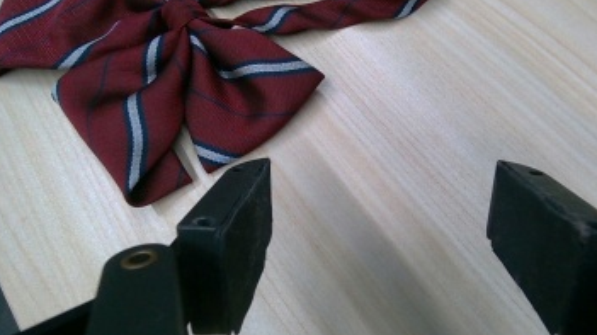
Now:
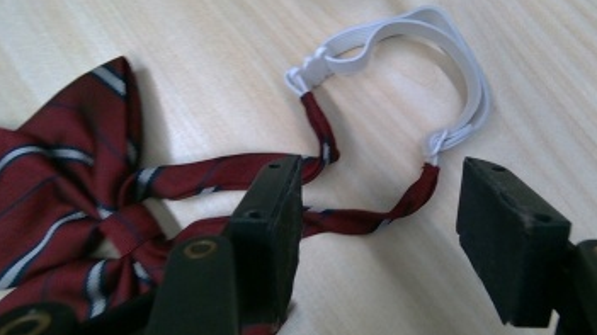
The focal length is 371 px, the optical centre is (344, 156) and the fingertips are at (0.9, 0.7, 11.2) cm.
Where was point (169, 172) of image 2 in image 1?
out of view
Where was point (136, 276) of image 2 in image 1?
[192, 44]
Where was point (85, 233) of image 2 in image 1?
[147, 17]
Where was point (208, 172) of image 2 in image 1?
out of view
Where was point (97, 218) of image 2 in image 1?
[160, 2]
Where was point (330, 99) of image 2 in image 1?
out of view
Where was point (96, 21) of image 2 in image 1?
out of view
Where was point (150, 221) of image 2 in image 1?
[202, 10]
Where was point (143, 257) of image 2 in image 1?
[197, 25]
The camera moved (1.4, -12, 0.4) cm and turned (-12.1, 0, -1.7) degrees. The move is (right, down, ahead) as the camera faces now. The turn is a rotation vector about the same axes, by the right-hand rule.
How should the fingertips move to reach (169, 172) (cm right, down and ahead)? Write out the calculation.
Match in image 1: out of view, so can't triangulate
Estimated depth ≈ 14.1 cm
Right of the camera = (x − centre x) × depth / focal length = (169 − 344) × 14.1 / 371 = -6.7 cm
Down from the camera = (y − centre y) × depth / focal length = (172 − 156) × 14.1 / 371 = 0.6 cm
Offset = (right, down, depth) − fingertips = (-6.7, 0.6, 14.1) − (0.9, 0.7, 11.2) = (-7.6, -0.1, 2.9) cm
Is that point where the fingertips would close? no
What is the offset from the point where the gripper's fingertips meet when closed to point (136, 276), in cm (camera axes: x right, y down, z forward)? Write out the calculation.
Match in image 1: (192, 44)
Lens distortion: small
With the camera's turn undone = (192, 44) rotated by (12.1, 0, 1.7) degrees = (183, -54)
Shift in y = -54 − 276 = -330 px
Pixels from centre = -54 − 156 = -210 px
Depth = (focal length × move down − pixels from centre × move ahead) / shift = (371 × (-12) − (-210) × 0.4) / (-330) = (-4452 − (-84)) / (-330) = -4368 / (-330) = 13.2 cm
Right of the camera = (x − centre x) × depth / focal length = (136 − 344) × 13.2 / 371 = -7.4 cm
Down from the camera = (y − centre y) × depth / focal length = (276 − 156) × 13.2 / 371 = 4.3 cm
Offset = (right, down, depth) − fingertips = (-7.4, 4.3, 13.2) − (0.9, 0.7, 11.2) = (-8.3, 3.6, 2.0) cm
Is that point where the fingertips would close? no
